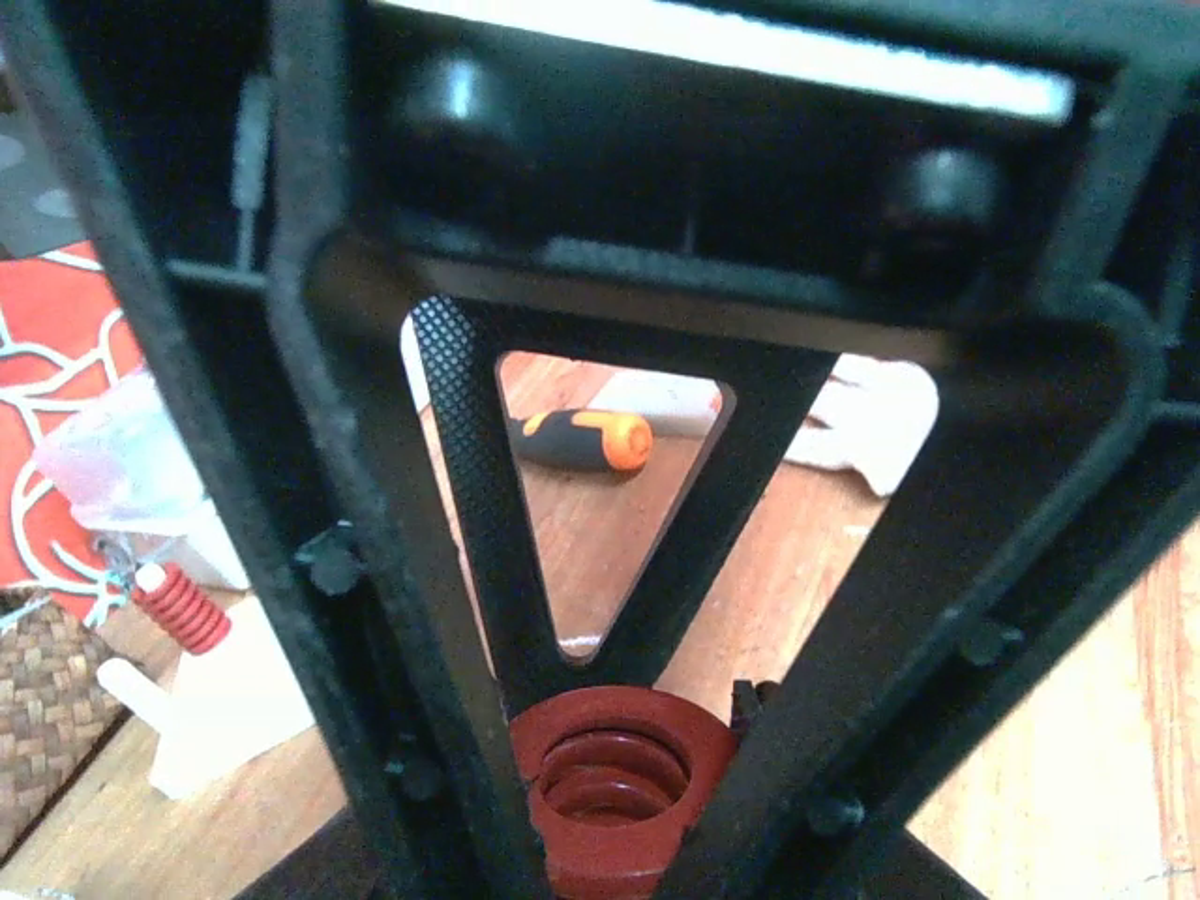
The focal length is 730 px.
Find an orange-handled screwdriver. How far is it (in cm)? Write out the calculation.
Position in the image: (585, 437)
Edges: (581, 409), (581, 471)
Span in the image = 471 - 409 = 62 px
Actual span ≈ 3.8 cm
Depth = focal length · actual span / span in the image = 730 · 3.8 / 62 = 44.7 cm
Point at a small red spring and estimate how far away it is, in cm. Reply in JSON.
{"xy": [182, 606], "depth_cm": 41.9}
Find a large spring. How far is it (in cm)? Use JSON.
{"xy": [610, 784], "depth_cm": 8.6}
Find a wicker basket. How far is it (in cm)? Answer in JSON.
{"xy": [38, 722], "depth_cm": 38.4}
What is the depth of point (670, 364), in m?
0.11
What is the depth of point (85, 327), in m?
0.58
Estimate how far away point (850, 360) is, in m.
0.43
